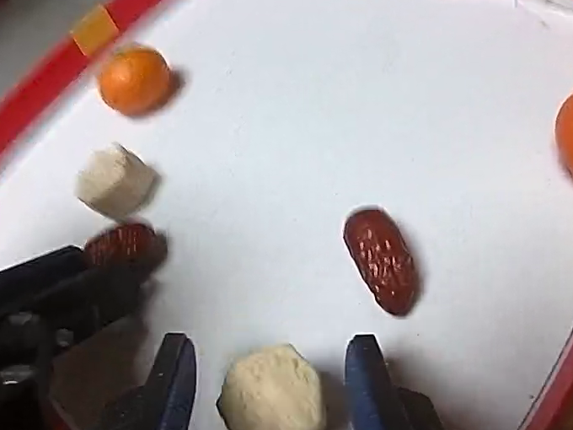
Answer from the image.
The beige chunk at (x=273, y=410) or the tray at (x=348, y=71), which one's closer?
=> The beige chunk
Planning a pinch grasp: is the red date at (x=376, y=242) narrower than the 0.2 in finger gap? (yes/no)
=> No
